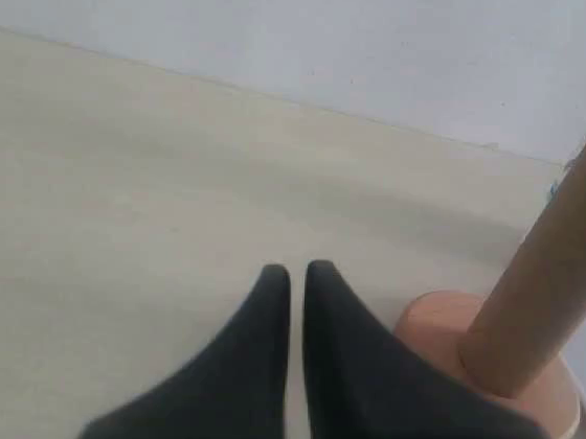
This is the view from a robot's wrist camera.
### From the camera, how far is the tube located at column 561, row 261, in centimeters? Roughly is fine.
It's 26 cm away.

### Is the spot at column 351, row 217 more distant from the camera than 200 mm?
Yes

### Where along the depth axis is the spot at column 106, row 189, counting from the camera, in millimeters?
Somewhere near 413 mm.

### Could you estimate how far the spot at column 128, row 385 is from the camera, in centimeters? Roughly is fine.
About 29 cm.

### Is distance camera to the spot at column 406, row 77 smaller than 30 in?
Yes

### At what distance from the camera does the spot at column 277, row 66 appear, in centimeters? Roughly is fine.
Around 62 cm.

